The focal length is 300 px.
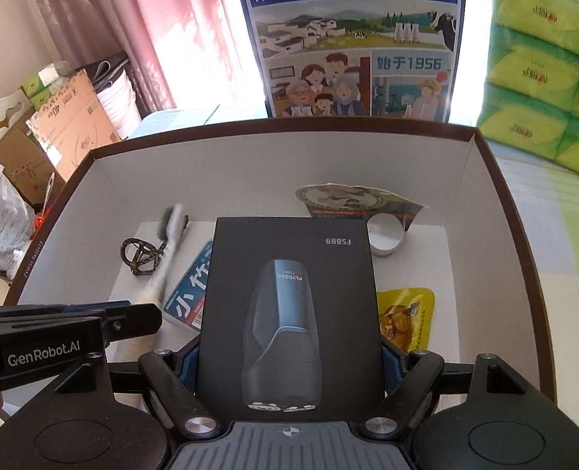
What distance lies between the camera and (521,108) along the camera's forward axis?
0.286 m

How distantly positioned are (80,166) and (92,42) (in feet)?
4.997

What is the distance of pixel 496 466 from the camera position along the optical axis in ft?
0.112

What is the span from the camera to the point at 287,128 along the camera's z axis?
0.713 ft

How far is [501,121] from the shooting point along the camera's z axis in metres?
0.315

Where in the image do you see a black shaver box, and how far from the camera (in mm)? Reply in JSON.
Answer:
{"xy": [291, 299], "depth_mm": 117}

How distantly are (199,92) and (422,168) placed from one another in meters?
1.372

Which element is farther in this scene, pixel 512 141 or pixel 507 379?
pixel 512 141

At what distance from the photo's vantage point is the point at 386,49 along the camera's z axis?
0.865 feet

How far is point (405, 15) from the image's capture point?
230 mm

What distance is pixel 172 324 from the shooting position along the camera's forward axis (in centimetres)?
25.1

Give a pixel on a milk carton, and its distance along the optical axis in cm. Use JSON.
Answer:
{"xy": [353, 52], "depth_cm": 26.9}

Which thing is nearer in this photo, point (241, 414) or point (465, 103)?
point (241, 414)

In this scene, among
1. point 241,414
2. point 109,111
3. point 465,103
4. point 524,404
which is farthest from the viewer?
point 109,111

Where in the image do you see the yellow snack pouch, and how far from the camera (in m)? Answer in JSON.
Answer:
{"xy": [407, 315], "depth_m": 0.210}

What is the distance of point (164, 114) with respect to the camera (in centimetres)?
50.6

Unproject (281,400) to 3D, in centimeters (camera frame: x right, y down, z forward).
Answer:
(-0.3, 5.7, 9.7)

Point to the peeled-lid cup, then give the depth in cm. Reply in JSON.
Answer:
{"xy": [381, 233], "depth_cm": 24.0}

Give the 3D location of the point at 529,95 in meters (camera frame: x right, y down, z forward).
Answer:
(0.296, -0.184, 0.267)

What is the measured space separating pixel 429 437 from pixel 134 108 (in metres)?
1.546

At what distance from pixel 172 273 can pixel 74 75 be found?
1.075 metres
